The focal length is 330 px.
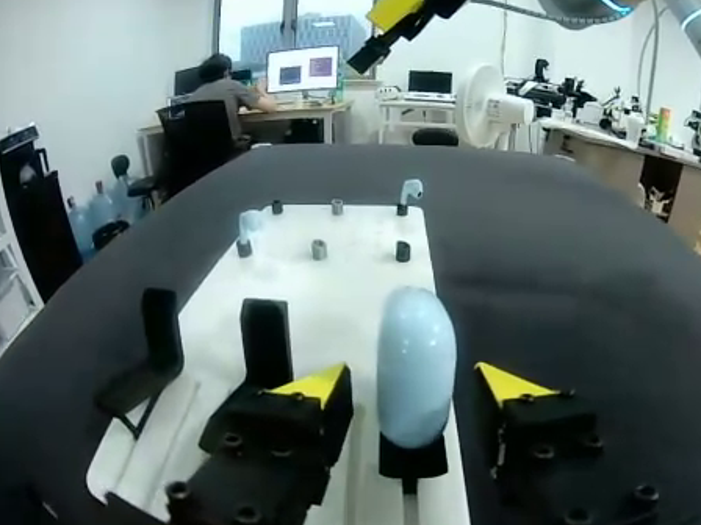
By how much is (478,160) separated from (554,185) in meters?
0.15

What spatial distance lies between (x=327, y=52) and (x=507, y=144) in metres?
1.50

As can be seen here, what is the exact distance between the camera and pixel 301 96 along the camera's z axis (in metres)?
2.10

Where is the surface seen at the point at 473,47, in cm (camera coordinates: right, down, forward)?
(91.8, -173.6, 209.9)

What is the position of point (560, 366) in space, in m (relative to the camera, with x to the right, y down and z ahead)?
(0.104, 0.055, 0.137)

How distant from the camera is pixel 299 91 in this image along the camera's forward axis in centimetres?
206.6

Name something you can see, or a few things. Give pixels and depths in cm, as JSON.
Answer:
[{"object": "pale blue earbud case", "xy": [415, 353], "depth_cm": 9.0}]

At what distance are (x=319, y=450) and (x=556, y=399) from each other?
0.07 metres

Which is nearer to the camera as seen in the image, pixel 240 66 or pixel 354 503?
pixel 354 503

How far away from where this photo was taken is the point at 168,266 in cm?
24.7

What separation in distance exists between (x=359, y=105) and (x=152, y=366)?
2601 mm

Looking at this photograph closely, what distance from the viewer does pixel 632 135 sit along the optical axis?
1045 millimetres

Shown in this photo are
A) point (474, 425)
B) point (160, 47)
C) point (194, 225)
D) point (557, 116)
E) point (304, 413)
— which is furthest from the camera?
point (160, 47)

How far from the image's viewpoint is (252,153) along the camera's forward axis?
606 mm

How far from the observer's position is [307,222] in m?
0.30

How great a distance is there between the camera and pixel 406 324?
94 millimetres

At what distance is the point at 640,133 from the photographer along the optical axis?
43.34 inches

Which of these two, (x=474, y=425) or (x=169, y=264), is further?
(x=169, y=264)
